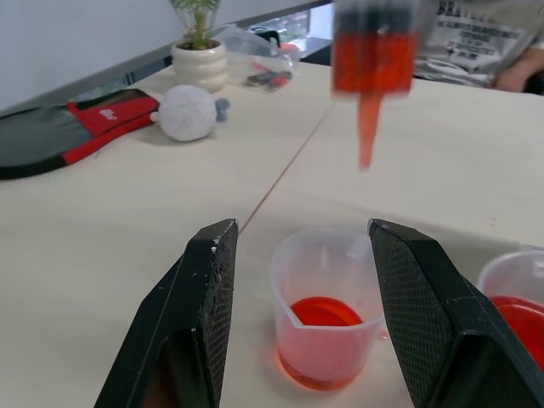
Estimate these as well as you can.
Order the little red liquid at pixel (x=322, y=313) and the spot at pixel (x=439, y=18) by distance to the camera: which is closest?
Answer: little red liquid at pixel (x=322, y=313)
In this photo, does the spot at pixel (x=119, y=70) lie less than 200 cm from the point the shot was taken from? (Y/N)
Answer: Y.
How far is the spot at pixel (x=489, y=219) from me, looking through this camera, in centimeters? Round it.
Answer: 35
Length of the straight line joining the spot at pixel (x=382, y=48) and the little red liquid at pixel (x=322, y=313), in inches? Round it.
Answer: 7
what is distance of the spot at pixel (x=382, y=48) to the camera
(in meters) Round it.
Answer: 0.14
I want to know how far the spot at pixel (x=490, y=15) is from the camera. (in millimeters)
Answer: 915
